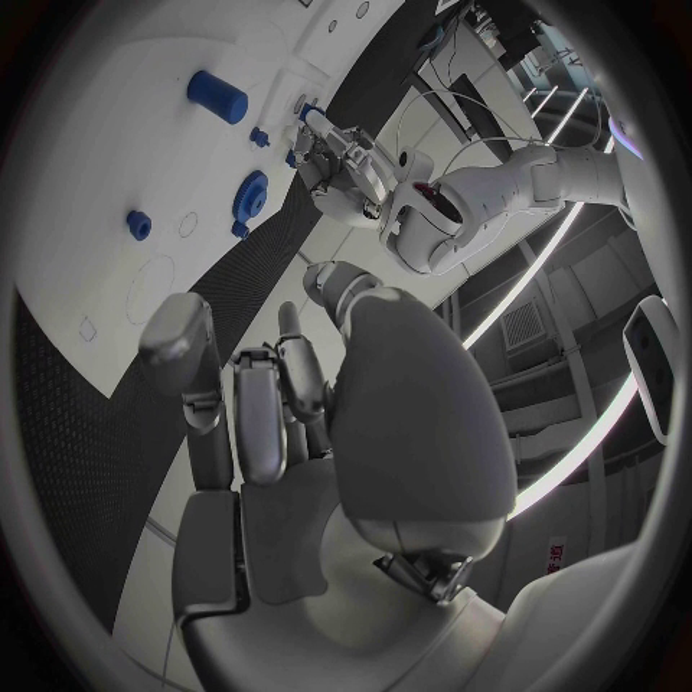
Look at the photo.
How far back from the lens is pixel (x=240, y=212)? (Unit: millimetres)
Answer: Depth: 201 mm.
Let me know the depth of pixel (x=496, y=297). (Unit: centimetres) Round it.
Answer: About 237 cm.
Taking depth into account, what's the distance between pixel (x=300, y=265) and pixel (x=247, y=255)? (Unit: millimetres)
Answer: They're about 1031 mm apart.
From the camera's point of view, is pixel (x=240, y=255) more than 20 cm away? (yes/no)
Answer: Yes.
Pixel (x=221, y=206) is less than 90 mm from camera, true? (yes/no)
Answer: No.
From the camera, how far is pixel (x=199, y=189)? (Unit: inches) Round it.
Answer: Pixel (x=199, y=189) sits about 5 in away.
